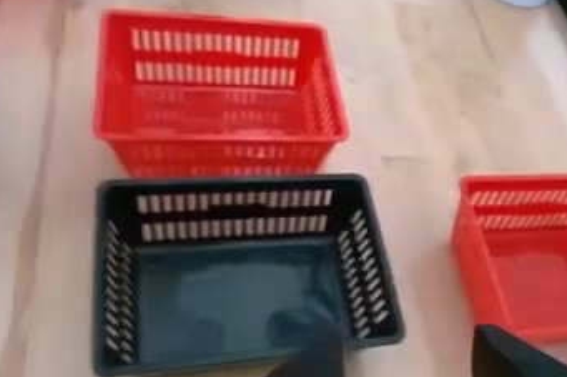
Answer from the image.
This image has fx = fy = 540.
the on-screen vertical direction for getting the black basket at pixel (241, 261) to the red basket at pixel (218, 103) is up
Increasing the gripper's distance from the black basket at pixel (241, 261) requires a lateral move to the right.
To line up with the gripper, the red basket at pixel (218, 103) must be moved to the right in this image.
